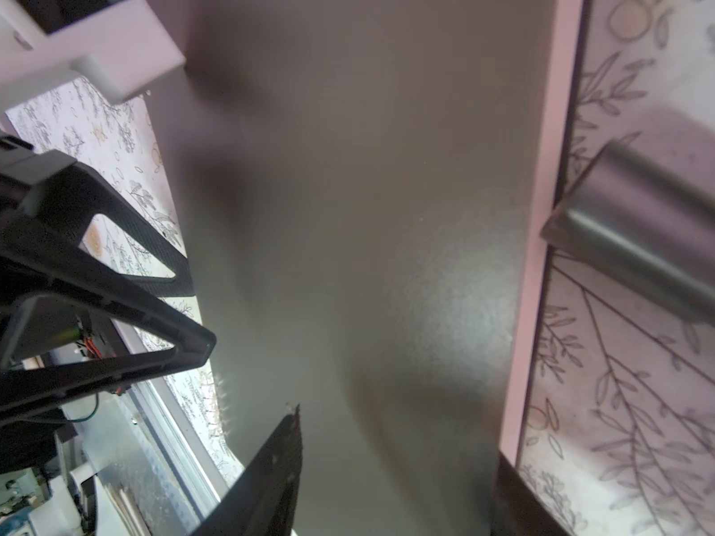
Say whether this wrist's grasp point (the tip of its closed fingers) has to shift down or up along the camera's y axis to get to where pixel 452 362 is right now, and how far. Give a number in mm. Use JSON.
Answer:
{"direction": "up", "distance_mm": 24}

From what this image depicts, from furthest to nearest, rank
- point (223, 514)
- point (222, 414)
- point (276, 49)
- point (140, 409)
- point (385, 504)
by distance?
point (140, 409), point (222, 414), point (385, 504), point (276, 49), point (223, 514)

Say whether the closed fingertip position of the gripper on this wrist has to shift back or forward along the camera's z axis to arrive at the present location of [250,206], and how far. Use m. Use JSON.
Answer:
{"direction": "forward", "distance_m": 0.024}

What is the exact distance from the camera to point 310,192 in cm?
9.8

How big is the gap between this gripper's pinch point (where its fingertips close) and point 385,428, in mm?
19

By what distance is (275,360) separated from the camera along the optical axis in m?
0.149

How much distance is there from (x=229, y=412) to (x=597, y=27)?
0.762 ft

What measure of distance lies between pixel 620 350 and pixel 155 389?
1.098 feet

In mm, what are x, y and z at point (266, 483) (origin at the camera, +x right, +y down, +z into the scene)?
(-21, 46, 71)

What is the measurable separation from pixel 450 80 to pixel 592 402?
0.284 feet

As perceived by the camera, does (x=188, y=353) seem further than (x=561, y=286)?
Yes

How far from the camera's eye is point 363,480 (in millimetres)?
130

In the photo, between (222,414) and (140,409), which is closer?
(222,414)

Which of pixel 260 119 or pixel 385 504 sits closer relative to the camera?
pixel 260 119

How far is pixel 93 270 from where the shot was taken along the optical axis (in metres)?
0.107

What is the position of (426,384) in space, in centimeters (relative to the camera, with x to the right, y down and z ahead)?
(2.2, 3.5, 9.5)

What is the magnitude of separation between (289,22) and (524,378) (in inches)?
4.65

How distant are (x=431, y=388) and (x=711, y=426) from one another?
66 mm

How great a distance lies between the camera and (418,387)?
9.7 centimetres

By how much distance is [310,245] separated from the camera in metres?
0.106

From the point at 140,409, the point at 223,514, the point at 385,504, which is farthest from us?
the point at 140,409

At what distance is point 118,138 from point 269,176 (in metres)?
0.174

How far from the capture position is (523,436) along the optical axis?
9.4 centimetres

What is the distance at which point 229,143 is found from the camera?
115mm

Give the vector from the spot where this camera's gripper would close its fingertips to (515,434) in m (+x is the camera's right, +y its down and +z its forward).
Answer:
(0.044, 0.001, -0.001)

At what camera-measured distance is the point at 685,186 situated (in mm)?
56

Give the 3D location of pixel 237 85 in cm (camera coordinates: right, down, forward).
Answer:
(-4.0, -5.7, 10.3)
